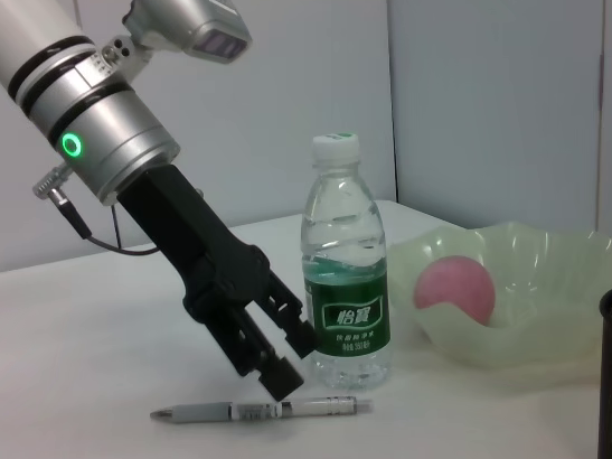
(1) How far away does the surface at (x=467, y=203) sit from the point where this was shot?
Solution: Approx. 855 mm
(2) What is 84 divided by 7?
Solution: It's 12.
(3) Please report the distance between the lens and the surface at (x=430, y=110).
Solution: Approx. 895 mm
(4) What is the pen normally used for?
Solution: It is normally used for writing.
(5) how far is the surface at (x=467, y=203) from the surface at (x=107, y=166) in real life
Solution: Approx. 561 mm
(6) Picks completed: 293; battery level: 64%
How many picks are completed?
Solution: 293 picks have been completed.
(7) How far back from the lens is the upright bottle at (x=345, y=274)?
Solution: Approx. 457 mm
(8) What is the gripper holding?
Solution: The gripper doesn't appear to be holding anything.
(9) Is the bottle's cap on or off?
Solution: The bottle's cap is on.
